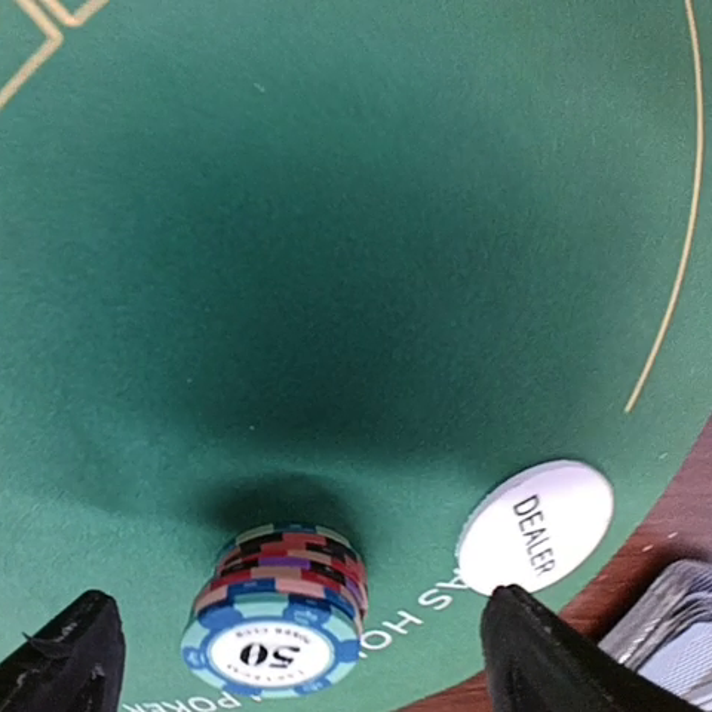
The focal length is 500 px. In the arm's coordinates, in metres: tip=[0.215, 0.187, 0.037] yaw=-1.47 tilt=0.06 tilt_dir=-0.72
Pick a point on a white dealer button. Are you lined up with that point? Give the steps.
White dealer button: at (543, 522)
Spot straight below the gripper: (303, 619)
Gap right in the image ≈ 0.066 m
Gap up in the image ≈ -0.003 m
Image right, in the arm's axes = (cos(yaw), sin(yaw)) = (cos(-1.47), sin(-1.47)) = (0.101, -0.995)
Image up, in the arm's axes = (-sin(yaw), cos(yaw)) = (0.995, 0.101)
Move = gap right · image right + gap up · image up = 0.066 · (0.101, -0.995) + (-0.003) · (0.995, 0.101) = (0.004, -0.066) m
Goal = tip + move = (0.215, 0.187) + (0.004, -0.066) = (0.219, 0.121) m
Distance to move = √(0.004² + (-0.066)²) = 0.066 m
Lined up (within 0.02 m)? 0.066 ≥ 0.02, so no
